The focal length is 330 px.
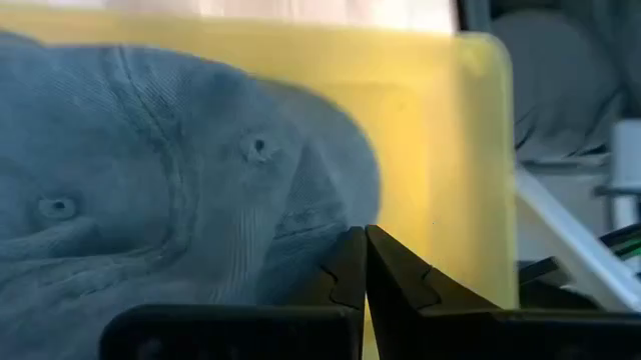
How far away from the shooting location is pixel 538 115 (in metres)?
0.503

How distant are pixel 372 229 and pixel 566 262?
179 millimetres

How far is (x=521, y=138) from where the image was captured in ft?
1.679

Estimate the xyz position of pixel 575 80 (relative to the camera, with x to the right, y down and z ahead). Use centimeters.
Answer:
(39.4, -16.1, 50.1)

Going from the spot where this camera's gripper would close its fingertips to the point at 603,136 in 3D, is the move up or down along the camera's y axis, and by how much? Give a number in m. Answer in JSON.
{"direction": "up", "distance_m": 0.096}

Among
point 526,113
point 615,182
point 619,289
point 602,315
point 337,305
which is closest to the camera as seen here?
point 602,315

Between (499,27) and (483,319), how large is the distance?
0.606 metres

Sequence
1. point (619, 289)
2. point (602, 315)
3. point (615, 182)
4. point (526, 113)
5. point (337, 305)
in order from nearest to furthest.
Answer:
1. point (602, 315)
2. point (337, 305)
3. point (619, 289)
4. point (615, 182)
5. point (526, 113)

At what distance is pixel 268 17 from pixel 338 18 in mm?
46

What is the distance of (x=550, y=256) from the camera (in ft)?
0.702

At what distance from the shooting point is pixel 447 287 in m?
0.063

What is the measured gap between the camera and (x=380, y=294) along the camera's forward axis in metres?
0.074

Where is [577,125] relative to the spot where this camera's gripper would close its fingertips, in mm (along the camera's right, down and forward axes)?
(401, -113, 409)

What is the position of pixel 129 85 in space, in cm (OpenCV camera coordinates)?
(-5.8, -2.9, 9.5)

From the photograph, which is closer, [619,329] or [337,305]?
[619,329]

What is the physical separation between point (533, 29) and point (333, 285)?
617 mm

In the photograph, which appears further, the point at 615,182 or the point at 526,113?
the point at 526,113

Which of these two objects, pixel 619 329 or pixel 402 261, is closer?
pixel 619 329

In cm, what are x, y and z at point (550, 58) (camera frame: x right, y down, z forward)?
(35.5, -19.6, 50.1)

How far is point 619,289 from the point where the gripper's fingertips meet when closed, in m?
0.181

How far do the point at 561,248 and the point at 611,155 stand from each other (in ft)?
1.126

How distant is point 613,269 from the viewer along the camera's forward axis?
0.627ft

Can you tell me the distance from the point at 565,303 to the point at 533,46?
0.449m

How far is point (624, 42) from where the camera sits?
1.567 ft

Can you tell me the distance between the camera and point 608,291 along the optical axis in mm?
187

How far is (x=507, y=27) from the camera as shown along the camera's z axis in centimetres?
51.2

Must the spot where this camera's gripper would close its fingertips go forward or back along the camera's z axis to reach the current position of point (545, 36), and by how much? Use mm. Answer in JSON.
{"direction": "forward", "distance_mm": 398}
